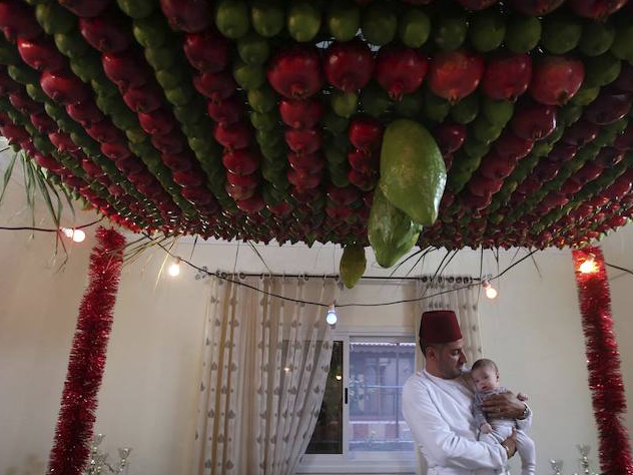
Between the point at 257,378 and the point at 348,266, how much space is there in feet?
8.91

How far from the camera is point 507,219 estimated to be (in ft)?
3.43

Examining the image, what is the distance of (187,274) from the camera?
3.92 m

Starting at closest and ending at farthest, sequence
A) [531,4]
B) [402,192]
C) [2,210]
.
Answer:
[531,4]
[402,192]
[2,210]

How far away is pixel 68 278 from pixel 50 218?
0.39 m

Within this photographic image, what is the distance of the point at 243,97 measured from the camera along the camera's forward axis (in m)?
0.70

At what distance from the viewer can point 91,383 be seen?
2.15 m

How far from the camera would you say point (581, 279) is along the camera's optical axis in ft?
7.54

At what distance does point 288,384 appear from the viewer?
363 centimetres

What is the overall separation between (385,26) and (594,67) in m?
0.29

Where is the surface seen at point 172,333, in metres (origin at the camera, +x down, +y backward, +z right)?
(0.80, -3.72, -1.18)

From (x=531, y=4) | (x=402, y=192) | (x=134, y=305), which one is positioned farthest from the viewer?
(x=134, y=305)

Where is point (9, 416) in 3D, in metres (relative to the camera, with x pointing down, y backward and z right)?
(1.03, -2.62, -1.74)

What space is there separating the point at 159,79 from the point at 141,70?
0.03m

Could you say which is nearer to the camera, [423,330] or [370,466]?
[423,330]

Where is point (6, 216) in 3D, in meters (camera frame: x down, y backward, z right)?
(-0.11, -2.71, -1.78)

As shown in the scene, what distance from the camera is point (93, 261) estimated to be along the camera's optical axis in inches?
92.4

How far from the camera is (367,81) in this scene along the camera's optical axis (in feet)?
1.94

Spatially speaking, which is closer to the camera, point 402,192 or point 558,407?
point 402,192

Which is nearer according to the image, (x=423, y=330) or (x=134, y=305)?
(x=423, y=330)

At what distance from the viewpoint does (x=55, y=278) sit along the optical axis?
2.95 m

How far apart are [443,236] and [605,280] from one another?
164 centimetres

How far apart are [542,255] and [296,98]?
4.00 m
